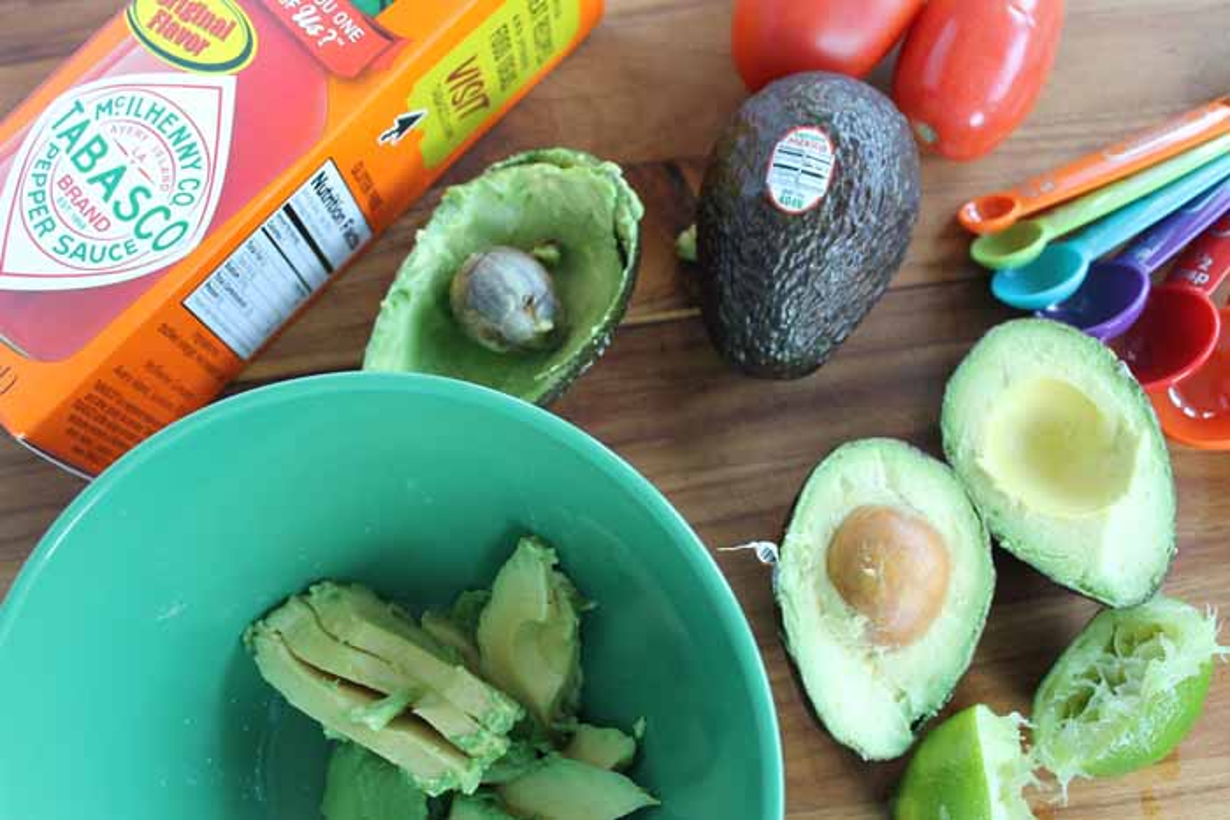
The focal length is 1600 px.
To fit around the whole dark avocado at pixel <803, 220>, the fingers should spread 63 millimetres.
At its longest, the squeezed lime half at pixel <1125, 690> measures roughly 67 millimetres.
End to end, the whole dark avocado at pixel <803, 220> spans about 91 millimetres.
